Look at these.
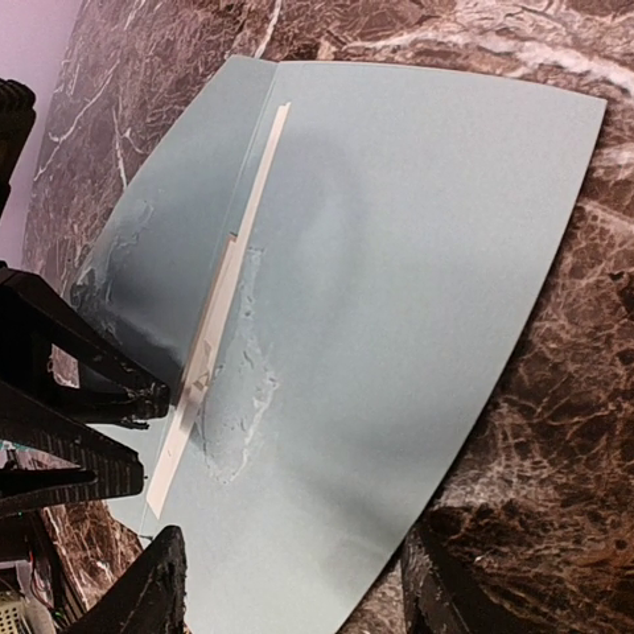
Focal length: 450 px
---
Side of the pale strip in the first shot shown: left.
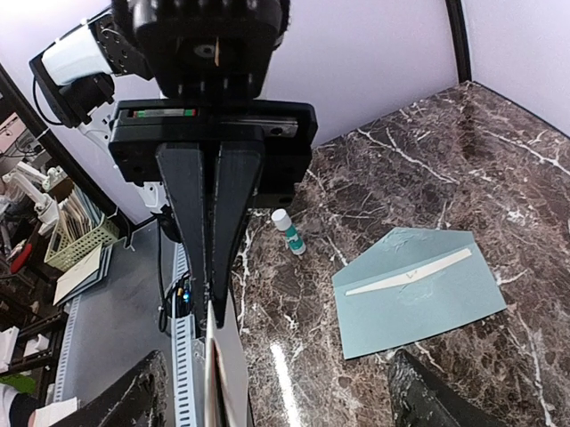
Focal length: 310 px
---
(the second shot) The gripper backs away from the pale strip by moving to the left.
